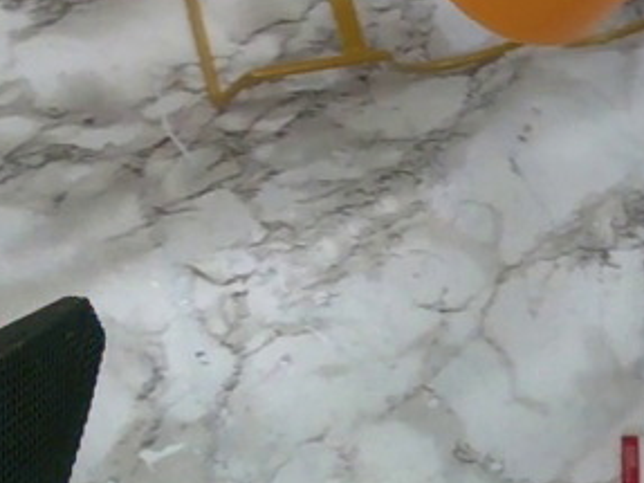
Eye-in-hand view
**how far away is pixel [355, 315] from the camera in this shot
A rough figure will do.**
45 centimetres

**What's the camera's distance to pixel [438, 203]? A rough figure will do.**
48 centimetres

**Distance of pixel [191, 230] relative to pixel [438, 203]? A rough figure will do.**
13 centimetres

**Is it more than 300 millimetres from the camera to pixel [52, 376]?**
no

